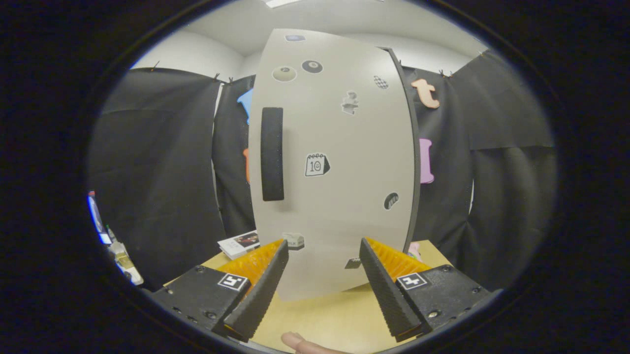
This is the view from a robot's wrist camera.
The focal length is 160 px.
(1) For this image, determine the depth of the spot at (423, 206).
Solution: Roughly 875 millimetres.
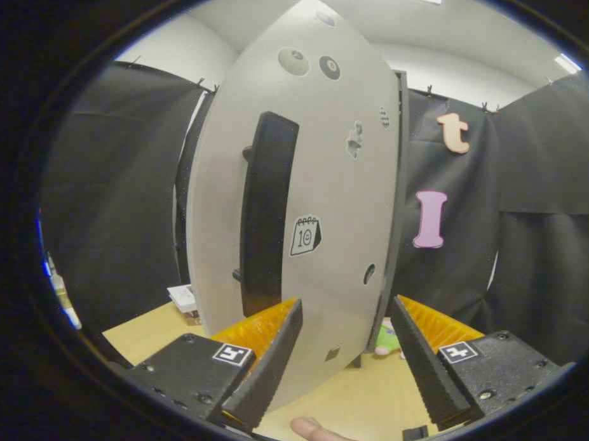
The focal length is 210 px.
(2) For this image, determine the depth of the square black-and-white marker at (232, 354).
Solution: Roughly 75 millimetres.
